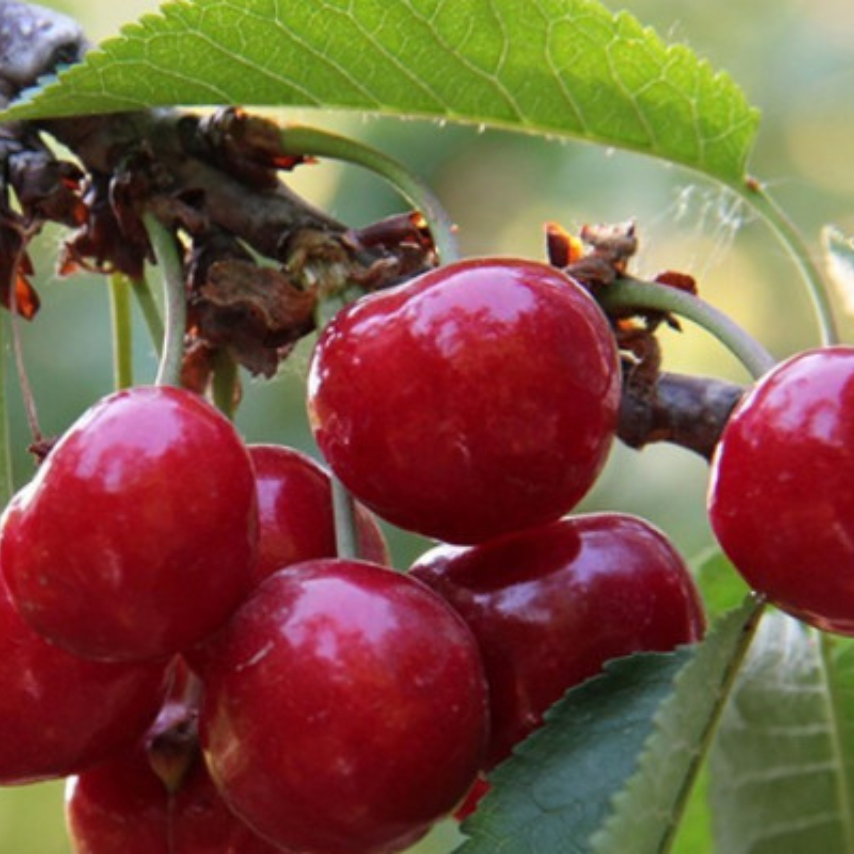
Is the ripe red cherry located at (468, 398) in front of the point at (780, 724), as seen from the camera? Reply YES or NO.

YES

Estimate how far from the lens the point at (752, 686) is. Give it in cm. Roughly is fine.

I'd say 25 cm.

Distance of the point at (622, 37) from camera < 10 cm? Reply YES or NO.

NO

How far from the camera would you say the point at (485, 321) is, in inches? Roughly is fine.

Approximately 8 in.

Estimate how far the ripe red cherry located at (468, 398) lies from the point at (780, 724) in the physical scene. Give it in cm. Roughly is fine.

roughly 7 cm

